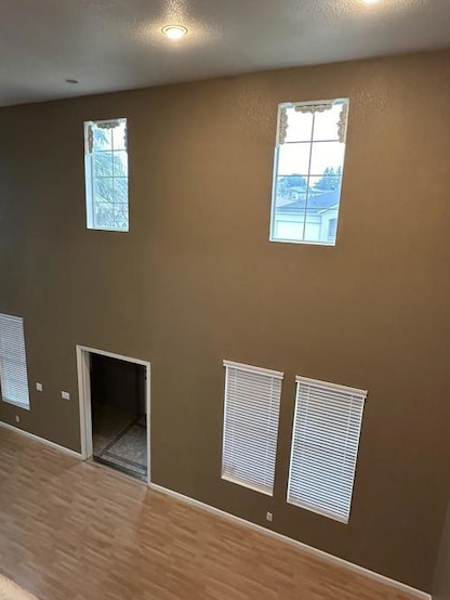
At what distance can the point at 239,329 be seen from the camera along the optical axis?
4.44 meters

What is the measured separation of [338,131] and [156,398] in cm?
385

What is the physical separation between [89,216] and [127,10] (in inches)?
117

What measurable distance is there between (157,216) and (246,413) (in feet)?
8.59

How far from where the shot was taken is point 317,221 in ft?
13.0

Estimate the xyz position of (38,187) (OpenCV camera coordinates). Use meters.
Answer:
(-2.74, -1.64, 5.09)

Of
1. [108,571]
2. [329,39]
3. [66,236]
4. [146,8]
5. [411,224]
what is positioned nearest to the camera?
[146,8]

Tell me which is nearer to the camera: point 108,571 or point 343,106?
point 343,106

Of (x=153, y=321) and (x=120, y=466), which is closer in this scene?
(x=153, y=321)

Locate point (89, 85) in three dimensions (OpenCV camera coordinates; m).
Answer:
(-1.59, -2.51, 4.04)

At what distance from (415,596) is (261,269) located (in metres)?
3.77

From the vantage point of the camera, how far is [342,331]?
4034mm

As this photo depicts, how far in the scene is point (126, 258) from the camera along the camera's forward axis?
4796 millimetres

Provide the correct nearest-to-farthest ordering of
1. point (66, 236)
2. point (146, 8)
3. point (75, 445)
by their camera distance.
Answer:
1. point (146, 8)
2. point (66, 236)
3. point (75, 445)

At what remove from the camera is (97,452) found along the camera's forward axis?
6249 mm

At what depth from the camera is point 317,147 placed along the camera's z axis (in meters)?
3.80

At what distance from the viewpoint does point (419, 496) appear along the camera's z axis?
4.13 meters

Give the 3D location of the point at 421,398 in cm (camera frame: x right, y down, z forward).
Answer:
(185, 91, 390)

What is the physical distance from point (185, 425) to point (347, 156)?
3711 mm

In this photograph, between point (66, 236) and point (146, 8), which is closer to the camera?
point (146, 8)

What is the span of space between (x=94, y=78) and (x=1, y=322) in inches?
170

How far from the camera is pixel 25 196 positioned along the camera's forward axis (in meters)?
5.22

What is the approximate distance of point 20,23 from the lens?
2.46 meters
